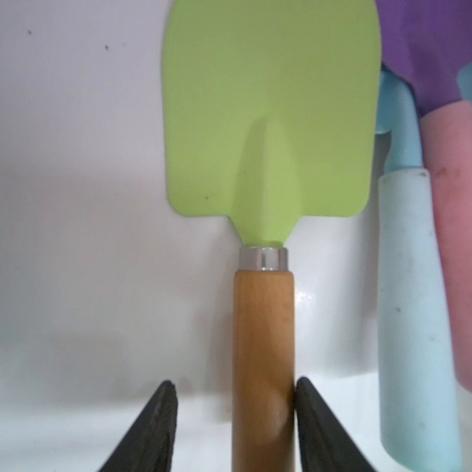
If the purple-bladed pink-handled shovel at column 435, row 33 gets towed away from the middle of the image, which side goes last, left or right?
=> left
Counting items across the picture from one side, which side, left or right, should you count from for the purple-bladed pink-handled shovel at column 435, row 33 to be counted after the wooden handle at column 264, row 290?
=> left
